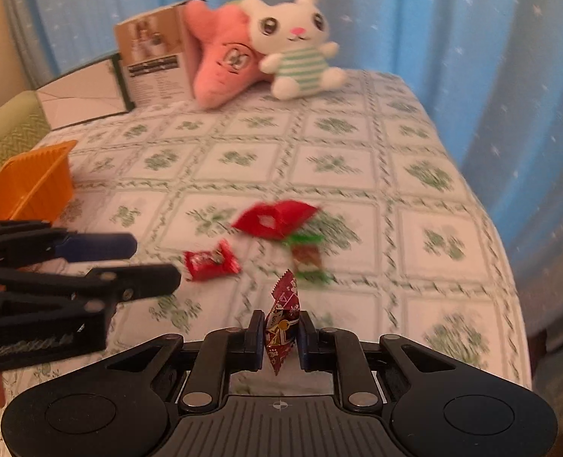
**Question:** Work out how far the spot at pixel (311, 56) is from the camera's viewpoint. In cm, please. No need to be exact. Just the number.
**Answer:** 36

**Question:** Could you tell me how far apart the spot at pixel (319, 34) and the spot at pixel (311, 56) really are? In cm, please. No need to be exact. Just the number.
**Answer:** 4

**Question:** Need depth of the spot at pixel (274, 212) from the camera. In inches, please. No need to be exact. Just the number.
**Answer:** 8

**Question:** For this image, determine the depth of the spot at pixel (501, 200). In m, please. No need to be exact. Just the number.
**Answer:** 0.57

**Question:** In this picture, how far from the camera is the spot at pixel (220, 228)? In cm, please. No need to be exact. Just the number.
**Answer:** 24

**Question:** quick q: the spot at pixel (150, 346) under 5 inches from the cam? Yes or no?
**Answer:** Yes

